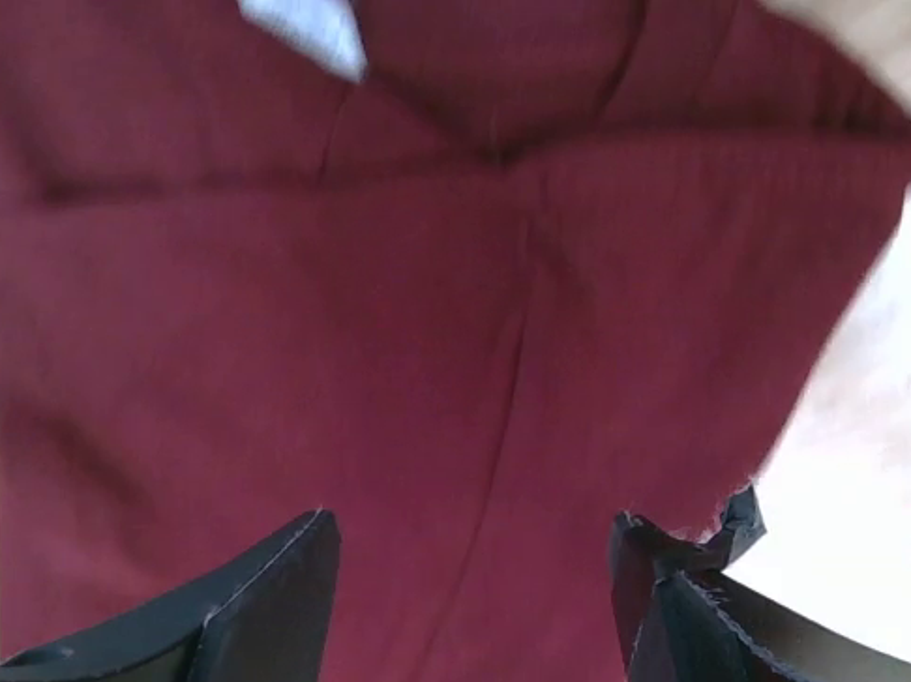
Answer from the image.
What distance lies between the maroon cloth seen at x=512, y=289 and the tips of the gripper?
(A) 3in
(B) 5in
A
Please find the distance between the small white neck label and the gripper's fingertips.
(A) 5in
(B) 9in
A
